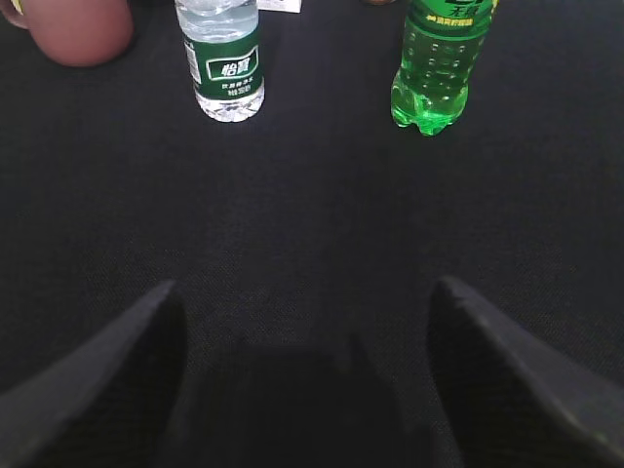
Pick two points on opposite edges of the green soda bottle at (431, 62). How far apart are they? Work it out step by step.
Actual size ≈ 4.7 cm
Opposite edges: (402, 57), (472, 70)
Size in the image = √((472 − 402)² + (70 − 57)²) = 71 px
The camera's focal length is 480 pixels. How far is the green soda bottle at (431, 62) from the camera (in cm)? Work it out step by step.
Depth = focal length × actual size / size in the image = 480 × 4.7 / 71 = 31.8 cm
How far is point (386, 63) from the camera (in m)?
0.409
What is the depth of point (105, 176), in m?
0.332
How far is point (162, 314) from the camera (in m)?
0.098
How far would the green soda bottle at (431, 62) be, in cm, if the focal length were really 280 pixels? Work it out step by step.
Depth = focal length × actual size / size in the image = 280 × 4.7 / 71 = 18.5 cm
